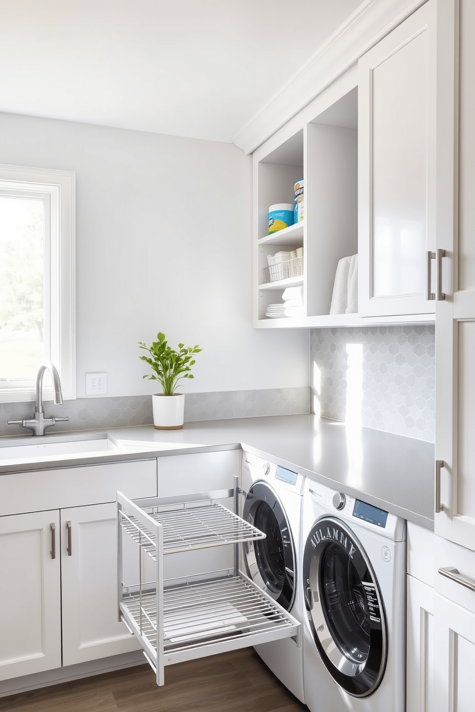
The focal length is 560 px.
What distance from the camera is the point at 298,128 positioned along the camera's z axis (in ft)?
8.00

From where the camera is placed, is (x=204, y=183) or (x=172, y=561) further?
(x=204, y=183)

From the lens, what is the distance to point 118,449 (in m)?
2.44

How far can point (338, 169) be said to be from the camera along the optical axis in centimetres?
241

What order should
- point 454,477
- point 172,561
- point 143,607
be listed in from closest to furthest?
1. point 454,477
2. point 143,607
3. point 172,561

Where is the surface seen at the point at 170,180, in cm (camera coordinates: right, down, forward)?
(-34, -90, 284)

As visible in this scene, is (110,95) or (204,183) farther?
(204,183)

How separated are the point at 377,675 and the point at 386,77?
5.92 feet

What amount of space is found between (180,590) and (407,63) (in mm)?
1917

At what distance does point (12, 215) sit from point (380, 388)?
1899 mm

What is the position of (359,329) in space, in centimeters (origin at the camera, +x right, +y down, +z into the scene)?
(59, -13, 267)

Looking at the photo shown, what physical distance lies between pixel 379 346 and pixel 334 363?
0.42 m

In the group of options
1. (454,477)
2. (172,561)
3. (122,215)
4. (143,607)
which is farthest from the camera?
(122,215)

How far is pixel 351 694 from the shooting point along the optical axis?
159cm

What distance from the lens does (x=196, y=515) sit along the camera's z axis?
6.77 feet

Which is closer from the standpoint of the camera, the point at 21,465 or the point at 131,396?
the point at 21,465

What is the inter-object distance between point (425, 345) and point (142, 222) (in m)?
1.50

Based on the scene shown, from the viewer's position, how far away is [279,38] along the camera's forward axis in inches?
77.1

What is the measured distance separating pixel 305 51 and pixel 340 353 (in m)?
1.40

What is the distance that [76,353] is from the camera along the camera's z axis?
8.79 feet

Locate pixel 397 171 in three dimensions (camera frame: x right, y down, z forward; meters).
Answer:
(0.52, -0.60, 1.79)

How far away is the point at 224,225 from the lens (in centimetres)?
297

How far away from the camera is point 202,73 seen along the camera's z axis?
7.25 ft
